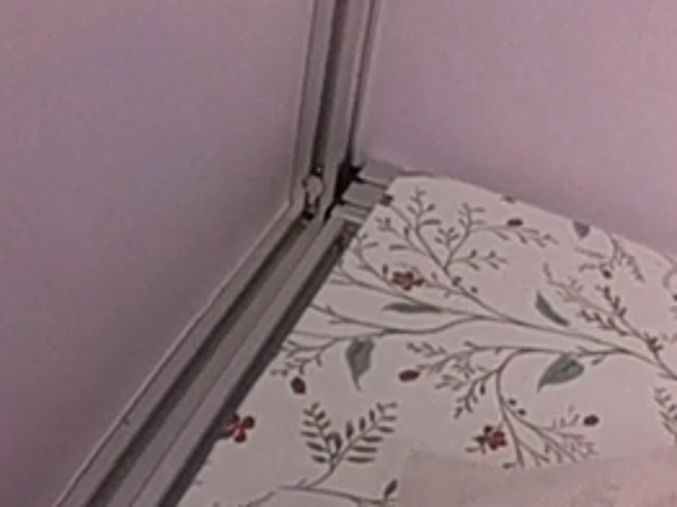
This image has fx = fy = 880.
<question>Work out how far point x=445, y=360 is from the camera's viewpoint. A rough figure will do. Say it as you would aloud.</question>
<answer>forty centimetres</answer>
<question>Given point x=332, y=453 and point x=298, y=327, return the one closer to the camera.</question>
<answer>point x=332, y=453</answer>
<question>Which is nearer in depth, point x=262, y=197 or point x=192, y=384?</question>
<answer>point x=192, y=384</answer>
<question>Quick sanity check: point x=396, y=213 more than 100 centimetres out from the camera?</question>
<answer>no</answer>
